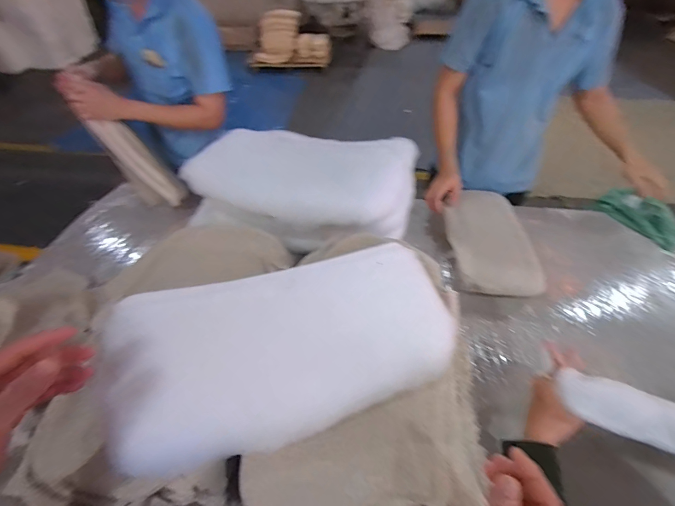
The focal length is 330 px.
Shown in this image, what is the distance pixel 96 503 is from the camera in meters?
0.358

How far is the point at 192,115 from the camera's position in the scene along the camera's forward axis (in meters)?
1.084

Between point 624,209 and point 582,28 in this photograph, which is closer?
point 582,28

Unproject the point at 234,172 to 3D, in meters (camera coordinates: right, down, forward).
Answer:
(-0.227, -0.176, 0.718)

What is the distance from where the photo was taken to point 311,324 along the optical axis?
0.497 meters

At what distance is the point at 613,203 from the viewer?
120.9cm

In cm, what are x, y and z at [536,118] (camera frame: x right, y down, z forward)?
(62.3, -42.0, 102.4)

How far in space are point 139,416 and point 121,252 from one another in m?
0.869

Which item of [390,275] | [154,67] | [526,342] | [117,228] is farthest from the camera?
[117,228]

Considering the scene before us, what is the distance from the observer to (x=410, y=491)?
38.5 cm

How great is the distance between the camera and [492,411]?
2.276 ft

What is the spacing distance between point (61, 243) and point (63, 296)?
0.337m

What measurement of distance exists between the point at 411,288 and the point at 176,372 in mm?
344

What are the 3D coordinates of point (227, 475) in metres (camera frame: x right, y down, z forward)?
(-0.148, 0.300, 0.441)

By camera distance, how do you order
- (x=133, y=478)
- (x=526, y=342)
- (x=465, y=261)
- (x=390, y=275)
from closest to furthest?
(x=133, y=478), (x=390, y=275), (x=526, y=342), (x=465, y=261)

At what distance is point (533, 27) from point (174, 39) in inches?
39.19

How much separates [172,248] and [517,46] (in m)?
1.016

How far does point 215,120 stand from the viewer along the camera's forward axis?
1.162 m

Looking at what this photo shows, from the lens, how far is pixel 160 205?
118.3 centimetres

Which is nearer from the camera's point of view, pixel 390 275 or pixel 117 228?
pixel 390 275

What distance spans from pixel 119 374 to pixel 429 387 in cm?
43.2

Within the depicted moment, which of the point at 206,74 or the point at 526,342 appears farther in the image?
the point at 206,74

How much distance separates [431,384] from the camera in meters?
0.524
